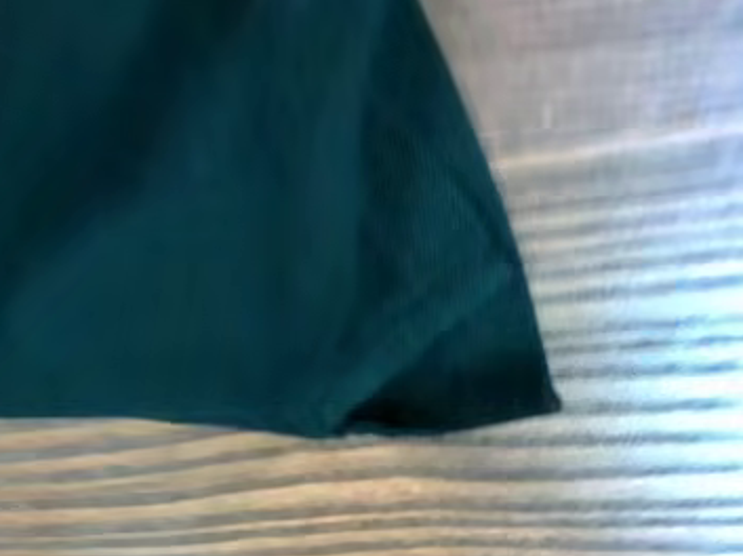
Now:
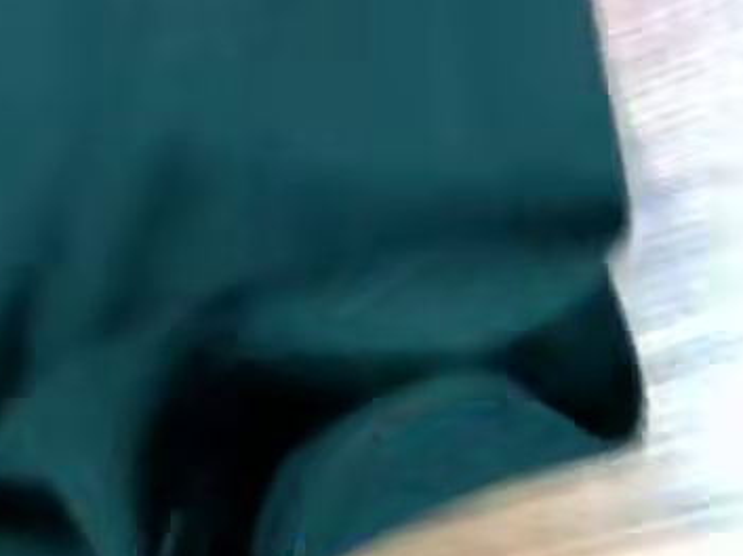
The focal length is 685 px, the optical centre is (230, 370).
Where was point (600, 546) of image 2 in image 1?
[627, 352]
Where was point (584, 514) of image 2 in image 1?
[623, 313]
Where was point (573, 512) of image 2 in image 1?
[613, 309]
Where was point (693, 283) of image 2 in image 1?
out of view
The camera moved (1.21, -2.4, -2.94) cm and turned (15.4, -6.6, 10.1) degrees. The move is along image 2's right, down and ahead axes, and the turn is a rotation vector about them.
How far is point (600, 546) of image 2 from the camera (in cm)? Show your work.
Match in image 1: (627, 352)
Lens distortion: small
Corrected for the turn = (627, 352) rotated by (-15.4, 6.6, -10.1) degrees = (755, 460)
Shift in x = 755 - 600 = 155 px
Pixels from centre = 755 - 230 = 525 px
Depth = (focal length · move right - pixels from centre · move ahead) / shift = (685 · 1.21 - 525 · (-2.94)) / 155 = (828.85 - (-1543.5)) / 155 = 2372.35 / 155 = 15.3 cm
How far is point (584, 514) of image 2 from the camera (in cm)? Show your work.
Match in image 1: (623, 313)
Lens distortion: small
Corrected for the turn = (623, 313) rotated by (-15.4, 6.6, -10.1) degrees = (735, 419)
Shift in x = 735 - 584 = 151 px
Pixels from centre = 735 - 230 = 505 px
Depth = (focal length · move right - pixels from centre · move ahead) / shift = (685 · 1.21 - 505 · (-2.94)) / 151 = (828.85 - (-1484.7)) / 151 = 2313.55 / 151 = 15.3 cm
